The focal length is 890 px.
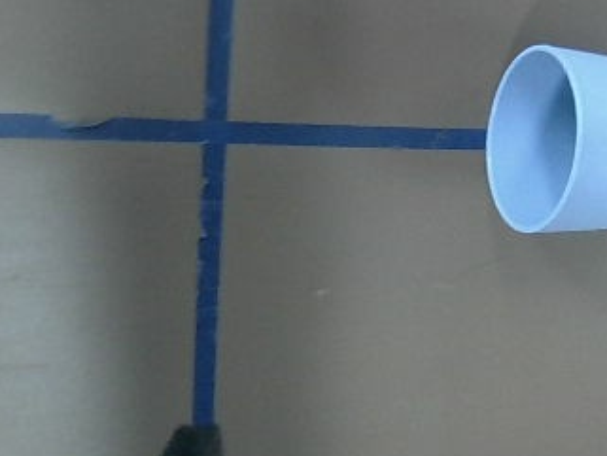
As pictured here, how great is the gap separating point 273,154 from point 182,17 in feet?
0.222

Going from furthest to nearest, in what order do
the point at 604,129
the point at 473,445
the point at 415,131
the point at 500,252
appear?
1. the point at 473,445
2. the point at 500,252
3. the point at 415,131
4. the point at 604,129

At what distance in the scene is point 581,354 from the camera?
1.466 ft

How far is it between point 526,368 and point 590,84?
17.0cm

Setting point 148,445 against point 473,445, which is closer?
point 148,445

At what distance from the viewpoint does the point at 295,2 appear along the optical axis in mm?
372

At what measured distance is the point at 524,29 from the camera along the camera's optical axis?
15.36 inches

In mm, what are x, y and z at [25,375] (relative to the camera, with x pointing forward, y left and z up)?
(403, 119, -64)

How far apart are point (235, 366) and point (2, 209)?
12.1 centimetres

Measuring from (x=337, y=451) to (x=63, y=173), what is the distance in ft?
0.610

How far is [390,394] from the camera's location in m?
0.435

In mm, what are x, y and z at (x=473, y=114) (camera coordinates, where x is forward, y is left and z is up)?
(399, -78, 52)

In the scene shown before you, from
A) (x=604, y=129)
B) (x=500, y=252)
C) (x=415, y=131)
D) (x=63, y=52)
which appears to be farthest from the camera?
(x=500, y=252)

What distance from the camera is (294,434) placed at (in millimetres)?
433

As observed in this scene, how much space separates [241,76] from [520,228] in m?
0.134

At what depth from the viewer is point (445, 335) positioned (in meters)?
0.430

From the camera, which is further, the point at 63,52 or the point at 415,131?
the point at 415,131

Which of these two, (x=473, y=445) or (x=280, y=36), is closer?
(x=280, y=36)

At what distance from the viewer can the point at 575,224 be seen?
35.1 centimetres

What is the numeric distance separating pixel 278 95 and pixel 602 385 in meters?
0.231

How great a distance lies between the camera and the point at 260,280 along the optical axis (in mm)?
406

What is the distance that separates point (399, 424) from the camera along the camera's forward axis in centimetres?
44.2

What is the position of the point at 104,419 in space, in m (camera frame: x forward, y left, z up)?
(0.415, 0.088, -0.086)
